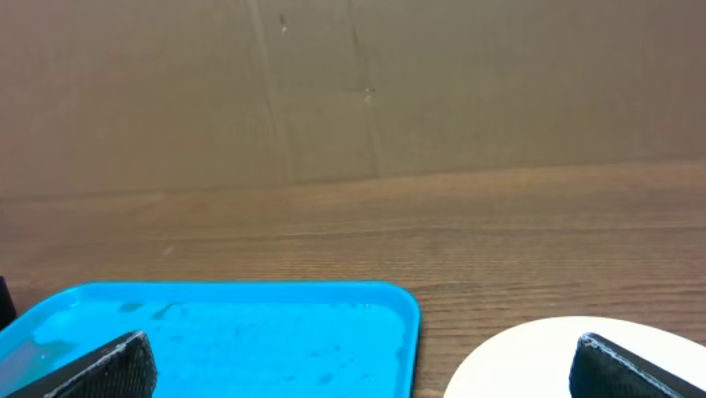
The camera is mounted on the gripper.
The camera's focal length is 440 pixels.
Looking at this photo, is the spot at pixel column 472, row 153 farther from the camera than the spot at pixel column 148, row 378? Yes.
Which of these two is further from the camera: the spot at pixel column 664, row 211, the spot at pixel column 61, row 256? The spot at pixel column 61, row 256.
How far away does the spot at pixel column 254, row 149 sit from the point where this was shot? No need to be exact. 688mm.
